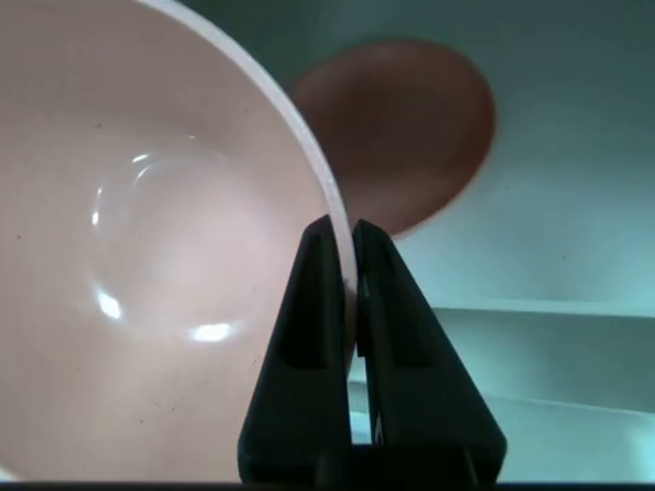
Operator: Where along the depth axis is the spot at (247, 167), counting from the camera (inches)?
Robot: 5.8 inches
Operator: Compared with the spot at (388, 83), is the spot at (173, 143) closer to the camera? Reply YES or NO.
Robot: YES
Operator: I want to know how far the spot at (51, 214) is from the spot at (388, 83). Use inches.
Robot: 8.7 inches
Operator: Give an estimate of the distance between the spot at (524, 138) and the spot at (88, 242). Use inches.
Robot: 8.3 inches
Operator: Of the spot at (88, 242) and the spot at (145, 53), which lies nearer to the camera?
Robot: The spot at (145, 53)
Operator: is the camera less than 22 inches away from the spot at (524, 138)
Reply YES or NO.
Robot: YES
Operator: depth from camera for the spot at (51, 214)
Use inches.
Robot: 6.2 inches
